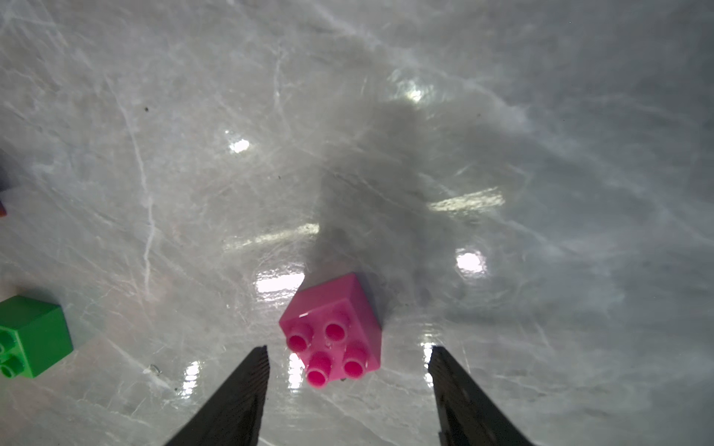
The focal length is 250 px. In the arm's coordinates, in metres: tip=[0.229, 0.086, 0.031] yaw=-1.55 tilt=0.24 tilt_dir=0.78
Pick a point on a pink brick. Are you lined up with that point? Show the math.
Pink brick: pixel (332, 332)
Going straight down, the gripper lands at: (350, 360)
Offset right in the image ≈ -0.007 m
Offset up in the image ≈ 0.012 m
Image right, in the arm's axes = (cos(yaw), sin(yaw)) = (cos(-1.55), sin(-1.55)) = (0.021, -1.000)
Image up, in the arm's axes = (-sin(yaw), cos(yaw)) = (1.000, 0.021)
Move = offset right · image right + offset up · image up = -0.007 · (0.021, -1.000) + 0.012 · (1.000, 0.021) = (0.012, 0.007) m
Goal = tip + move = (0.229, 0.086) + (0.012, 0.007) = (0.241, 0.093) m
Distance to move = √(0.012² + 0.007²) = 0.014 m
Lined up (within 0.02 m)? 0.014 < 0.02, so yes
